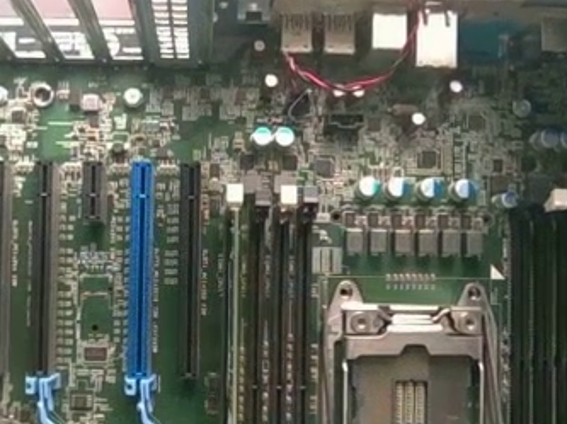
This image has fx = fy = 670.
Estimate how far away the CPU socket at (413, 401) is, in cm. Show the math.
True span ≈ 7.8 cm
Endpoints: (320, 401), (499, 401)
Apparent span = 499 - 320 = 179 px
Depth = focal length * true span / apparent span = 670 * 7.8 / 179 = 29.2 cm
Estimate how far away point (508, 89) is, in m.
0.30
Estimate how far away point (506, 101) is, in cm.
29.7
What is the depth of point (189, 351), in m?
0.28
